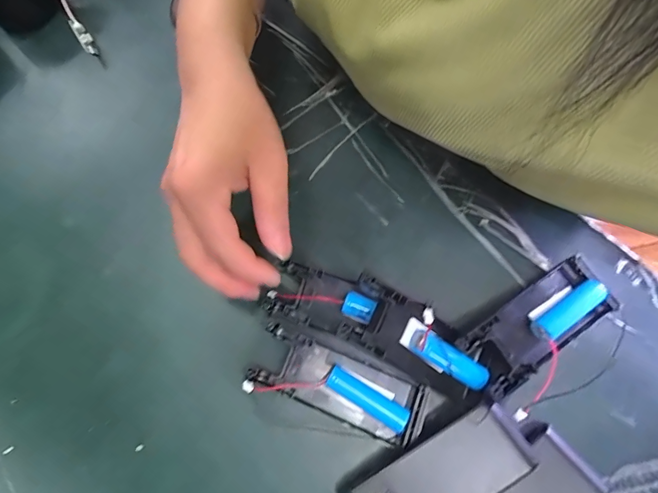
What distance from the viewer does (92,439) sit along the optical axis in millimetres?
245

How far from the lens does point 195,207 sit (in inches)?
7.38

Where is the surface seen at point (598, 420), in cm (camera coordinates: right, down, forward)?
(15.4, 9.8, 26.1)

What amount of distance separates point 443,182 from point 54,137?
29.7 centimetres

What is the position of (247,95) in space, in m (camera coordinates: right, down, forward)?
(-0.044, -0.083, 0.209)

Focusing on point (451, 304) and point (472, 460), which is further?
point (451, 304)

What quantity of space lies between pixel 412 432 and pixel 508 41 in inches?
8.20

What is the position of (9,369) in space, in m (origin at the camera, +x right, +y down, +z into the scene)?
(-0.209, 0.080, 0.253)

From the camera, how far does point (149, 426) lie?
0.819 feet

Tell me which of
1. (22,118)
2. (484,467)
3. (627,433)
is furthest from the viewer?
(22,118)

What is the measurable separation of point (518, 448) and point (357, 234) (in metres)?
0.149

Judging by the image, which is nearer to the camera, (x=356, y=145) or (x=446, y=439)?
(x=446, y=439)

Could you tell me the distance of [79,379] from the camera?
250mm

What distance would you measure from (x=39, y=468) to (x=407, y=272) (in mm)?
255

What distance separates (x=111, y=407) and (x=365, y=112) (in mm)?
268

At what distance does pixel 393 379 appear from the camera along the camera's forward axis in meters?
0.260

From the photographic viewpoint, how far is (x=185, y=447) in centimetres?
25.1

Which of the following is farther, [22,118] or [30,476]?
[22,118]

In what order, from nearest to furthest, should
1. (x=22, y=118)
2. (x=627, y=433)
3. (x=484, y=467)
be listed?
1. (x=484, y=467)
2. (x=627, y=433)
3. (x=22, y=118)

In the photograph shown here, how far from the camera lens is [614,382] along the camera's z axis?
26.4 cm

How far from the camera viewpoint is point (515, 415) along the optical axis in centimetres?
24.8

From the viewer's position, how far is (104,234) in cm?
27.3

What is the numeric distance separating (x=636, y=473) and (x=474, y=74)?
0.241 m
